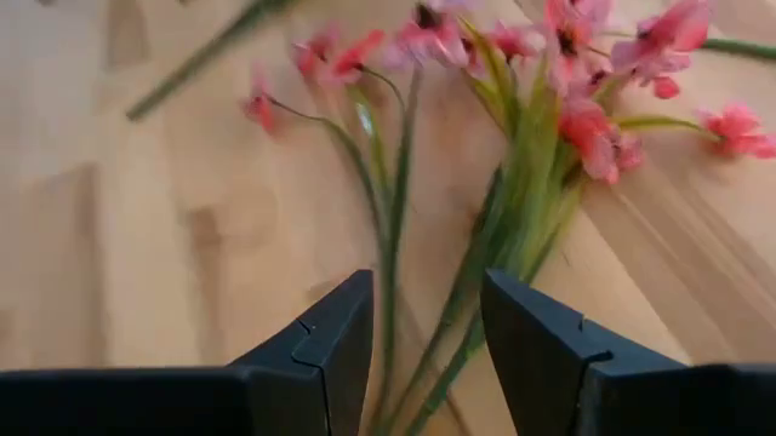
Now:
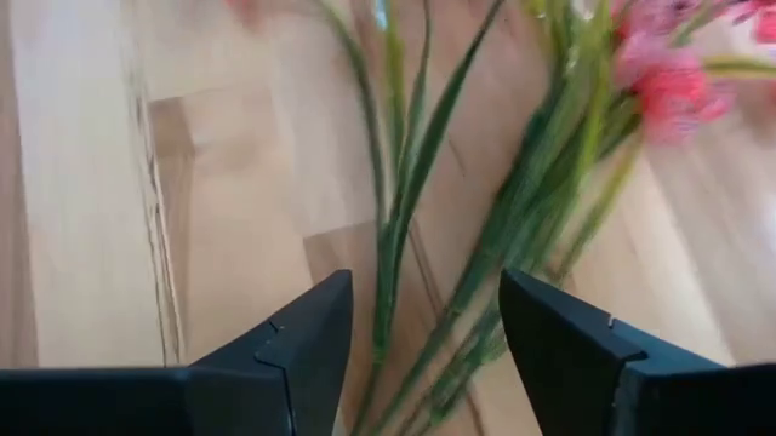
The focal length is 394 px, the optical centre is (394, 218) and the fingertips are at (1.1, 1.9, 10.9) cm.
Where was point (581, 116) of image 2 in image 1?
[534, 161]
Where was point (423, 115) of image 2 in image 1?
[406, 181]
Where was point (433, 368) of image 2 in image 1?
[425, 386]
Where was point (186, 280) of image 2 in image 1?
[219, 337]
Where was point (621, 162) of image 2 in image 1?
[568, 203]
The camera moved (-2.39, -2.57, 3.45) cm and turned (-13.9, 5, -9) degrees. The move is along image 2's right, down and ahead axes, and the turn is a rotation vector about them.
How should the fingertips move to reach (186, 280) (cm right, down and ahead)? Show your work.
In image 1: (219, 337)
Lens distortion: small
With the camera's turn undone = (219, 337) rotated by (13.9, -5, 9) degrees = (174, 210)
Disparity in y = 210 - 280 = -70 px
Pixels from centre = 210 - 218 = -8 px
Depth = (focal length * move down - pixels from centre * move ahead) / disparity = (394 * (-2.57) - (-8) * 3.45) / (-70) = (-1012.58 - (-27.6)) / (-70) = -984.98 / (-70) = 14.1 cm
Right of the camera = (x - centre x) * depth / focal length = (186 - 394) * 14.1 / 394 = -7.4 cm
Down from the camera = (y - centre y) * depth / focal length = (280 - 218) * 14.1 / 394 = 2.2 cm
From the fingertips = (right, down, depth) - fingertips = (-7.4, 2.2, 14.1) - (1.1, 1.9, 10.9) = (-8.5, 0.3, 3.2) cm
Is that point where the fingertips would close? no
